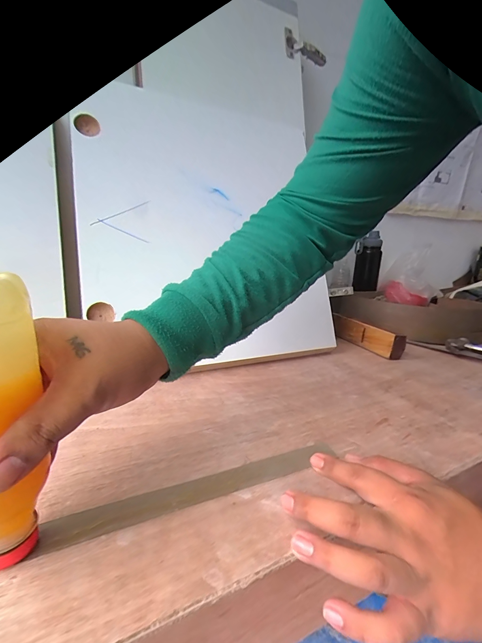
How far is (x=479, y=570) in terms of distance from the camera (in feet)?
0.591

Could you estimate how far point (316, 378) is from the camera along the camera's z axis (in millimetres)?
459

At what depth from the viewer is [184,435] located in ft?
1.014

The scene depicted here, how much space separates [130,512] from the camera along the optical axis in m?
0.216

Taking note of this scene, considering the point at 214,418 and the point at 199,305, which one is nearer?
the point at 199,305

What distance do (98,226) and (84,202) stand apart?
0.158 ft

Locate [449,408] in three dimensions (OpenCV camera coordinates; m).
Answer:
(0.280, 0.117, 0.383)

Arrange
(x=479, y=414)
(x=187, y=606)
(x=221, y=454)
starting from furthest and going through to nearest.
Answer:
(x=479, y=414) > (x=221, y=454) > (x=187, y=606)

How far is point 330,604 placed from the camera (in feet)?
0.605

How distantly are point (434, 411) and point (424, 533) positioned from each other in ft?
0.756

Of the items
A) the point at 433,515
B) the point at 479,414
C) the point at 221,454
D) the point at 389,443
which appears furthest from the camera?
the point at 479,414

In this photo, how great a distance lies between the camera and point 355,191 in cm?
26.8

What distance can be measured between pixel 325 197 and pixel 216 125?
360 millimetres

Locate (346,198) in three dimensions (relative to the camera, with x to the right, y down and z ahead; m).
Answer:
(0.101, -0.117, 0.273)

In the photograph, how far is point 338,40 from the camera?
673 millimetres

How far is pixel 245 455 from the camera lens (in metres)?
0.282

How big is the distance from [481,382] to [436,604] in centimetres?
40.2

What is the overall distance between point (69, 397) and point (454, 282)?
1.512 metres

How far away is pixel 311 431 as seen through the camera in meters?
0.324

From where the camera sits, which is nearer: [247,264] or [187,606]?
[187,606]

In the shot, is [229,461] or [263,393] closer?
[229,461]

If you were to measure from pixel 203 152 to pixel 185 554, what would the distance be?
1.825 ft

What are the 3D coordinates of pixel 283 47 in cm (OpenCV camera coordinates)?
(9.2, -58.8, 61.5)
